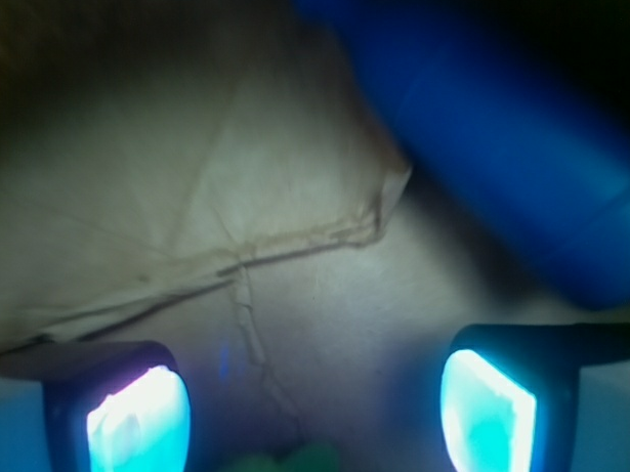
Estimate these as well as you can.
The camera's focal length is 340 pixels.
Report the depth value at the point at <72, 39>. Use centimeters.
10.1 cm
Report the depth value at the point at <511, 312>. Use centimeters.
9.1 cm
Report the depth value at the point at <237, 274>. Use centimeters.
9.2 cm
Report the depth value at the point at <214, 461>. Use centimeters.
8.2 cm
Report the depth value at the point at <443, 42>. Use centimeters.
7.1 cm
